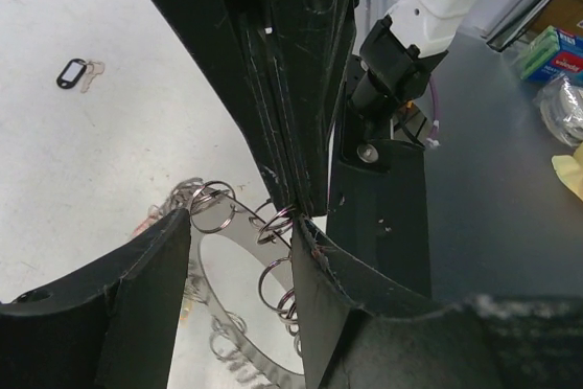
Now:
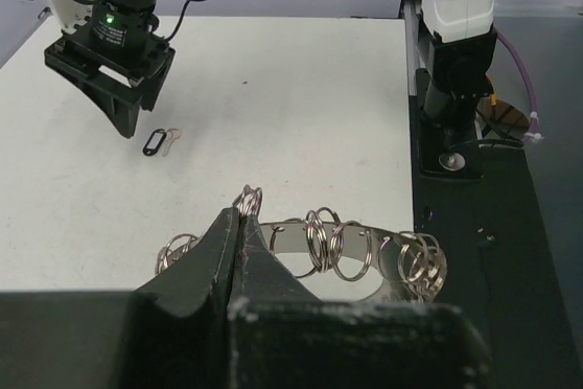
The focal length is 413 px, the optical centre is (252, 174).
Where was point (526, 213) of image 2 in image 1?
[417, 211]
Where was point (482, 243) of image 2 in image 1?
[380, 232]
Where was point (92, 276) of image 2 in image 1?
out of view
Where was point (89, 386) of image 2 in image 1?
on the gripper
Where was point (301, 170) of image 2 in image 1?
[231, 137]
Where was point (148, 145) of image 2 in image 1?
[64, 76]
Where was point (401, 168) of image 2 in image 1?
hidden
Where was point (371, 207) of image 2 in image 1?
hidden
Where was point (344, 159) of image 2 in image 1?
hidden
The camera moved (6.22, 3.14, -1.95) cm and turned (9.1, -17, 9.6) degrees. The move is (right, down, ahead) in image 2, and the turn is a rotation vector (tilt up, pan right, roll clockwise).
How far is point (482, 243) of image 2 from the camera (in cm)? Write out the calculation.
In image 1: (380, 232)
Lens distortion: small
Without the rotation = (380, 232) rotated by (-9.1, 17, -9.6) degrees = (557, 278)
Parallax in x = 557 - 482 = 75 px
Pixels from centre = 557 - 252 = 305 px
Depth = (focal length * move right - pixels from centre * move ahead) / parallax = (413 * 6.22 - 305 * (-1.95)) / 75 = (2568.86 - (-594.75)) / 75 = 3163.61 / 75 = 42.2 cm
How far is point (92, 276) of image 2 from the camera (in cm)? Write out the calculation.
In image 1: out of view, so can't triangulate
Depth by eye: about 45.2 cm
